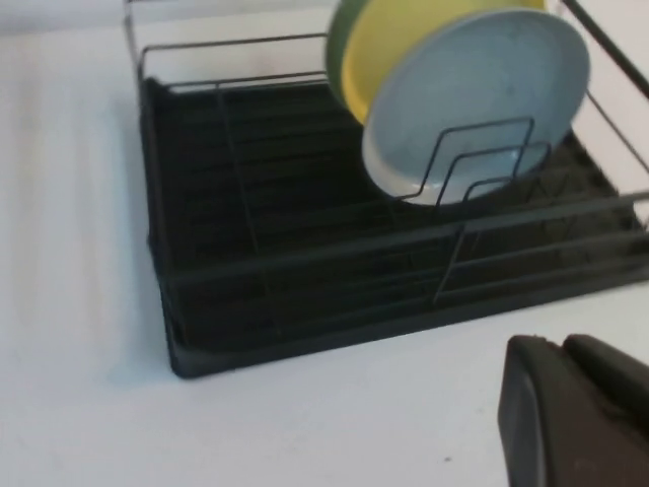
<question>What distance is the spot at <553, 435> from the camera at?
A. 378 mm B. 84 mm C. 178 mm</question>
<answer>B.</answer>
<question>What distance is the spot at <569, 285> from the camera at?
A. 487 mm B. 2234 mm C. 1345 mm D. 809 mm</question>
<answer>A.</answer>
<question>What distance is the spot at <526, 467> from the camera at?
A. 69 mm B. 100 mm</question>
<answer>B.</answer>
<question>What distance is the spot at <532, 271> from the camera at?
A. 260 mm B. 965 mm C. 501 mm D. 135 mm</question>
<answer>C.</answer>
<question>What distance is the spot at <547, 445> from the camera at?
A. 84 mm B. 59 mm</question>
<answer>A.</answer>
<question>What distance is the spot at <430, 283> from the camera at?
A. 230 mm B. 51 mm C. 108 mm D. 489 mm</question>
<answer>D.</answer>
